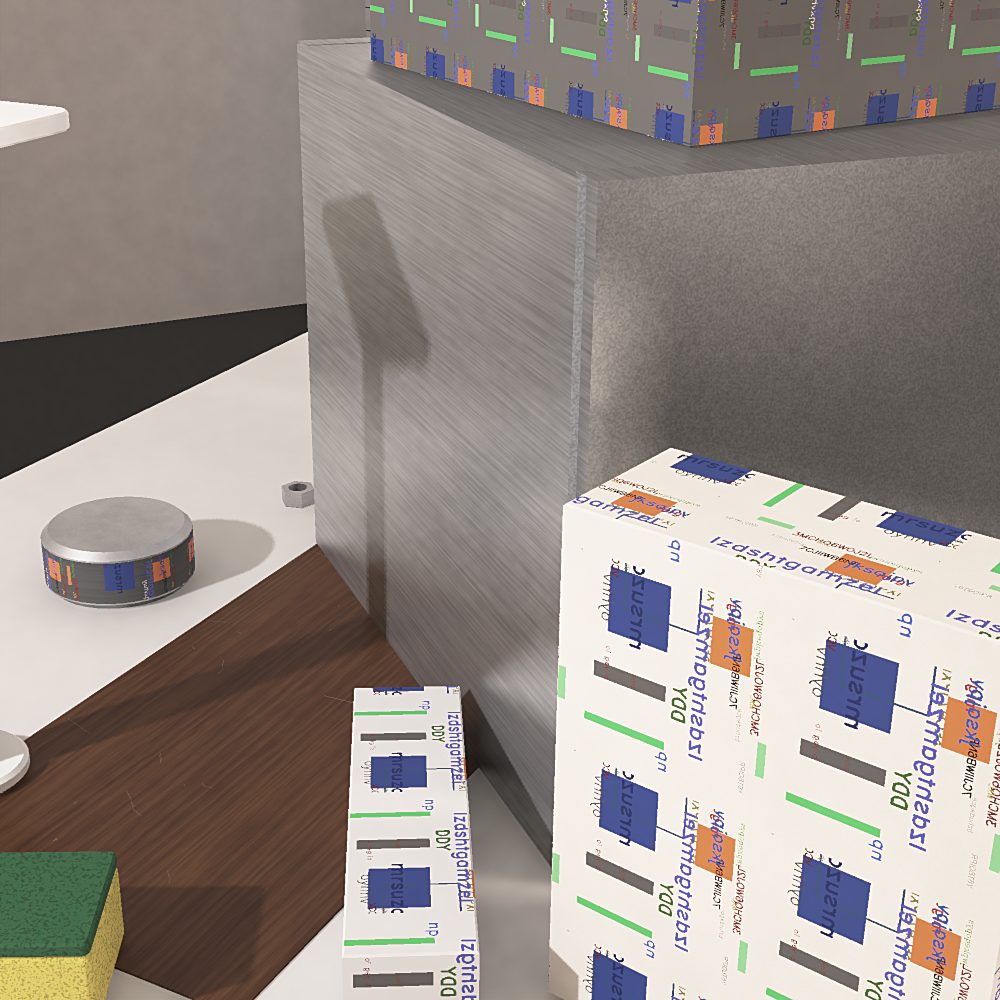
Point (768, 838) lies at a distance from the can at (118, 552) of about 18.7 inches.
The depth of the nut at (298, 494) exceeds that of the box at (409, 850) by 15.5 inches.
The can at (118, 552) is at a depth of 34.6 inches.
